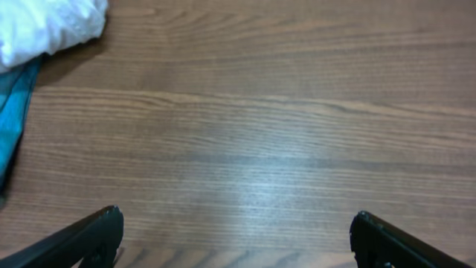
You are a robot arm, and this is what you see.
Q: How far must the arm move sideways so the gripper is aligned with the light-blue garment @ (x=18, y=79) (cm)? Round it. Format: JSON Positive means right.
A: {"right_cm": -23}
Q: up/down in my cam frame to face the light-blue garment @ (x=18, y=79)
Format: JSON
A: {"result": "up"}
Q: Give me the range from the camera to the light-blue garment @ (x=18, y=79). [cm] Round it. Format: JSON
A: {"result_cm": 25}
